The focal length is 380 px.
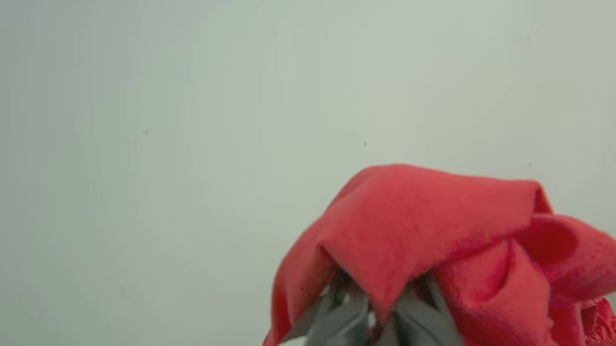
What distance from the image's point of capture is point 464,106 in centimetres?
80.8

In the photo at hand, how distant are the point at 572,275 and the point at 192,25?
569 mm

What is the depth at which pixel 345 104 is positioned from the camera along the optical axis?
0.688 meters

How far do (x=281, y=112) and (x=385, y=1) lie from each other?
0.268m

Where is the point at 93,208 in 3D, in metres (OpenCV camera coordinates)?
(-0.285, 0.049, 0.550)

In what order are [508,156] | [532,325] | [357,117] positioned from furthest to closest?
[508,156] → [357,117] → [532,325]

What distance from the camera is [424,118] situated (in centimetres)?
76.9

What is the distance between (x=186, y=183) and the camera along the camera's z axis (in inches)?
23.53

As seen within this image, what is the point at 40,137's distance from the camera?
1.686 feet

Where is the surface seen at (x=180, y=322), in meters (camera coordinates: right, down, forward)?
(-0.207, 0.246, 0.626)

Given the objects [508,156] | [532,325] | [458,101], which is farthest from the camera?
[508,156]

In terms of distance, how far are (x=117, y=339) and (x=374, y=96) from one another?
1.915 feet

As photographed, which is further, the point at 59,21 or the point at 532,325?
the point at 59,21

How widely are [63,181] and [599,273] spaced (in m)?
0.589

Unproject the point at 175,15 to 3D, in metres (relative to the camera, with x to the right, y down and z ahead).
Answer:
(-0.170, -0.205, 0.553)

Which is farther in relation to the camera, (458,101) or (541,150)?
(541,150)

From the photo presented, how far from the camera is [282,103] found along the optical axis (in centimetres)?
63.8

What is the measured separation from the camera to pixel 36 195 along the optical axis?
521 millimetres

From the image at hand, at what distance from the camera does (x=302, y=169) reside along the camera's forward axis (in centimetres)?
67.4

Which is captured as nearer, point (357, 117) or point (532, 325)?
point (532, 325)

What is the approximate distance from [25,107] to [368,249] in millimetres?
547

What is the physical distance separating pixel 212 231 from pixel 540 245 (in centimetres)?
57.8

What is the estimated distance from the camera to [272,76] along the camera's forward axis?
2.042ft
